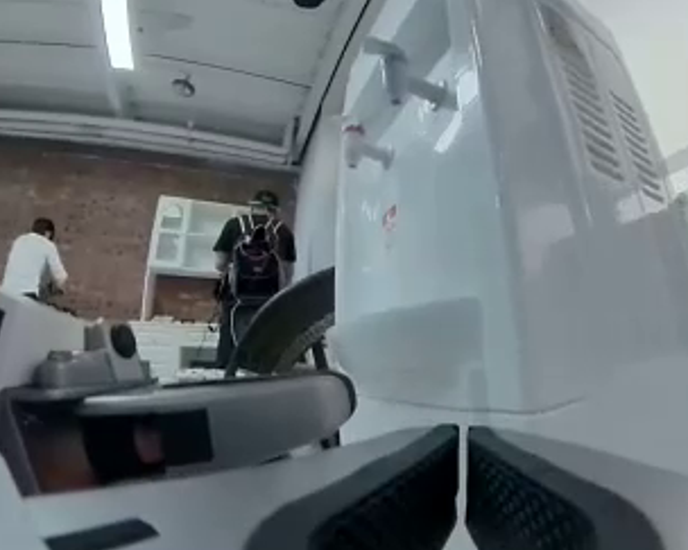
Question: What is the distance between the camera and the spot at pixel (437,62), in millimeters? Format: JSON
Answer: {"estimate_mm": 290}

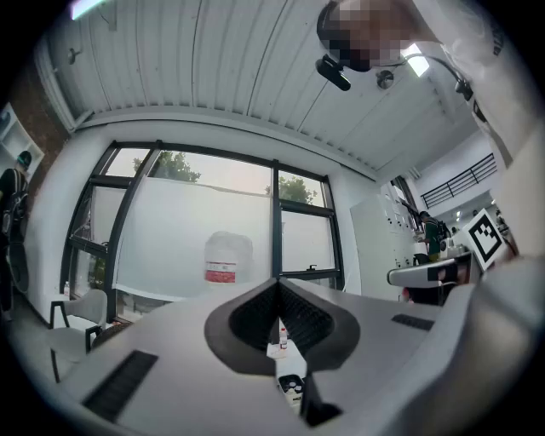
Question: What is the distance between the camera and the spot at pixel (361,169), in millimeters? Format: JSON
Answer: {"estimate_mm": 1910}

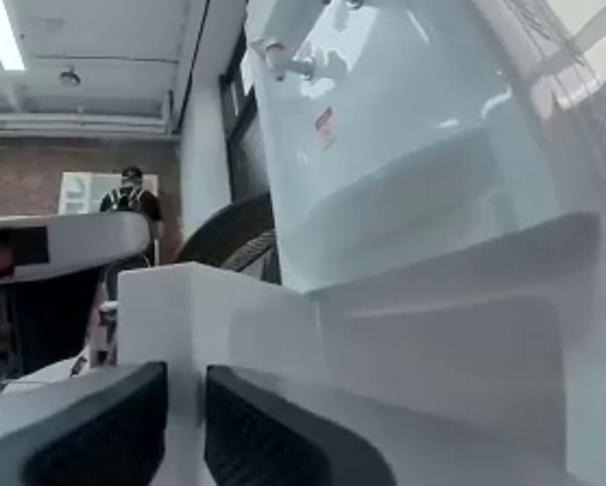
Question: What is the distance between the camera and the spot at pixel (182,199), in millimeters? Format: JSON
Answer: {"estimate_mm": 3415}

